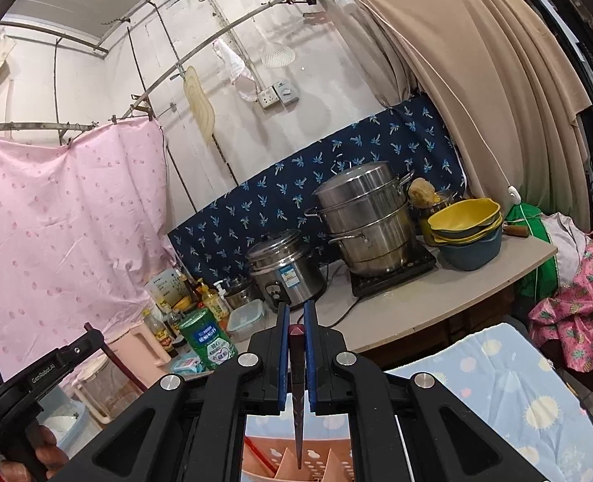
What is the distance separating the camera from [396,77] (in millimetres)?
849

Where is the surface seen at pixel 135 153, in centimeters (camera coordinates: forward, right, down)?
(102.8, -81.0, -44.9)

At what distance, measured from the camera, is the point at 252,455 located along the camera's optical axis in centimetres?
25.3

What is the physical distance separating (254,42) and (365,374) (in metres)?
1.44

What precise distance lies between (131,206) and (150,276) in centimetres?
35.0

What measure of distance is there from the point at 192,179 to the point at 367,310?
107.7 cm

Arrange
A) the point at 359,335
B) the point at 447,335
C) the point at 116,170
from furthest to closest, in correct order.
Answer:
1. the point at 116,170
2. the point at 447,335
3. the point at 359,335

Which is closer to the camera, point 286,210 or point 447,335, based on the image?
point 447,335

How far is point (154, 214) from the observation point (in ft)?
3.66

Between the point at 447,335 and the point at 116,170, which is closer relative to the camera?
the point at 447,335

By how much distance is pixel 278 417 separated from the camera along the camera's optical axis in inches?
17.48

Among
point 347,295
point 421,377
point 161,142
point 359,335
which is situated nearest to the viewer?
point 421,377

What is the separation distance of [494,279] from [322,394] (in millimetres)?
653

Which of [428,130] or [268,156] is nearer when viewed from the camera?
[428,130]

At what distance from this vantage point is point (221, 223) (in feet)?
3.80

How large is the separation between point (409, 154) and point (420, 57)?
1.417ft

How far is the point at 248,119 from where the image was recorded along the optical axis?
1119mm

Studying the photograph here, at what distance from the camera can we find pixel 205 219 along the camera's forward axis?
116.6cm

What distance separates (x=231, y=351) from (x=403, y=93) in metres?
1.21

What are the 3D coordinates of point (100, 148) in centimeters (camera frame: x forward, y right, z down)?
(85.5, -91.6, -44.5)

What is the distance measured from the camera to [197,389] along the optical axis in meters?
0.06

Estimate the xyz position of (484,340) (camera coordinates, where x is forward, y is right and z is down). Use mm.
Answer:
(378, 384, 199)

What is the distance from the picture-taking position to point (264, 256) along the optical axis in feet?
2.86
